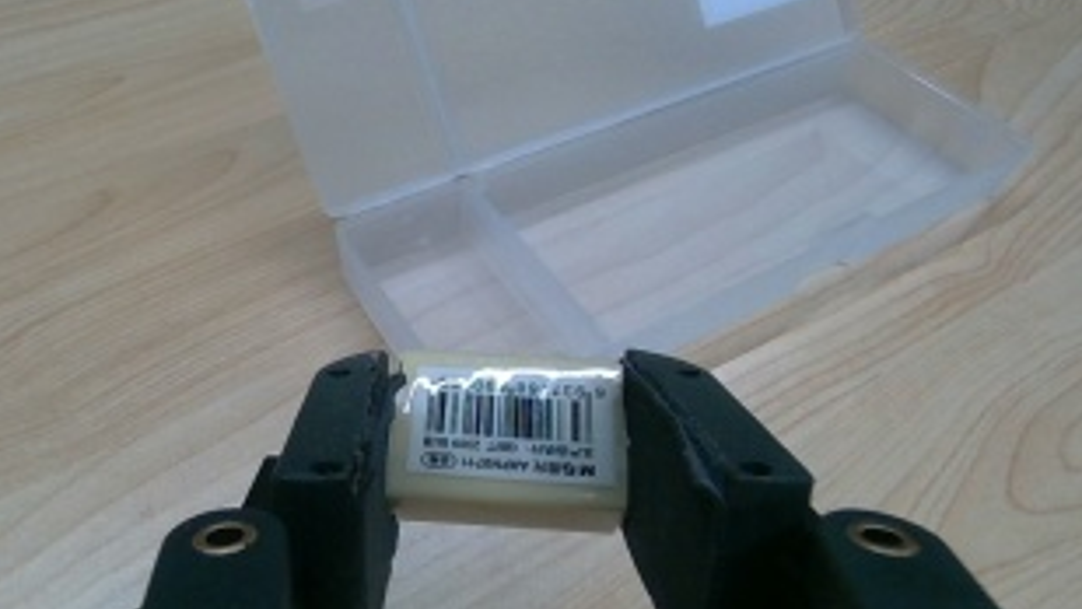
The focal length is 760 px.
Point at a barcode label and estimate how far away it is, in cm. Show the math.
Location: (516, 425)
Opposite edges: (411, 427), (614, 427)
Apparent size = 614 - 411 = 203 px
Real size ≈ 2.5 cm
Depth = focal length * real size / apparent size = 760 * 2.5 / 203 = 9.4 cm
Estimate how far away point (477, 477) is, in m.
0.090
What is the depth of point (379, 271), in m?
0.225
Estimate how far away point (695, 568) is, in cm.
7.7
